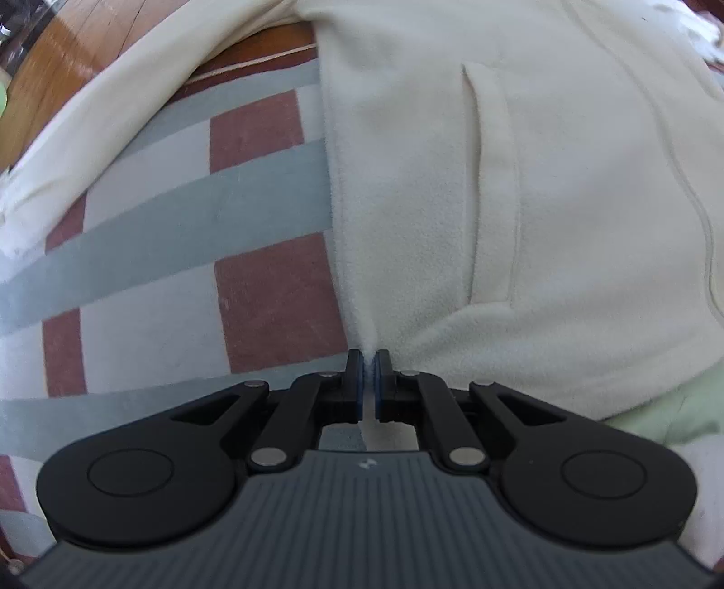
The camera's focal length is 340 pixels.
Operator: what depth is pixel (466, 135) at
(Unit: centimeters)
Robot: approx. 16.0 centimeters
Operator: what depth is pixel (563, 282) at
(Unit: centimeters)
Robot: approx. 14.4 centimeters
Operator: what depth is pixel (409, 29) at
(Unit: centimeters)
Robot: approx. 17.7 centimeters
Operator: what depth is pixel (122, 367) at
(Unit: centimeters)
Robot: approx. 15.4 centimeters
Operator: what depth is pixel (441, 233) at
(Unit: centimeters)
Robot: approx. 15.2 centimeters
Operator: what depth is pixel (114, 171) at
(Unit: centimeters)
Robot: approx. 18.0 centimeters
